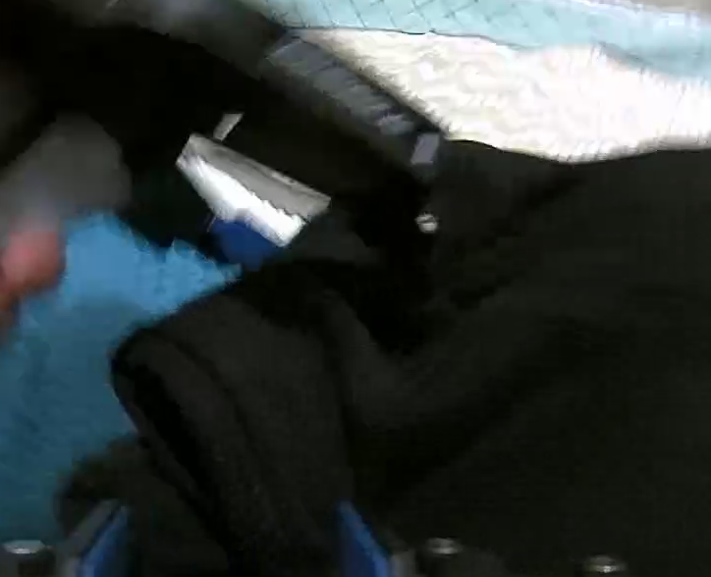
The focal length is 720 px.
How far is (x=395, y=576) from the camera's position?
0.311ft

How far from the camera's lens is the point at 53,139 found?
0.564 ft

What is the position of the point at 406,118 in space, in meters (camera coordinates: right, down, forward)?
(0.012, -0.039, 0.167)

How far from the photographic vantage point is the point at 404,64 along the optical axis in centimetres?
57.3

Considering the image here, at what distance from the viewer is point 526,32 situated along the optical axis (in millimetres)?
552

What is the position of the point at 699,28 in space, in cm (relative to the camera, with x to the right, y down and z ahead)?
(27.6, -20.3, 50.5)

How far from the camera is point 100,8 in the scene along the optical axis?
0.141 meters

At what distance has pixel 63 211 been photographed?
0.176 meters

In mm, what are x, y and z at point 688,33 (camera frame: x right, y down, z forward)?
(265, -198, 506)

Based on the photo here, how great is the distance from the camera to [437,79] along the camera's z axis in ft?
1.816

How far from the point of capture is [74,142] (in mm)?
175

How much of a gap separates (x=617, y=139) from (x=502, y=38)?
153 millimetres

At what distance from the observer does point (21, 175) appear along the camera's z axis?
0.170m
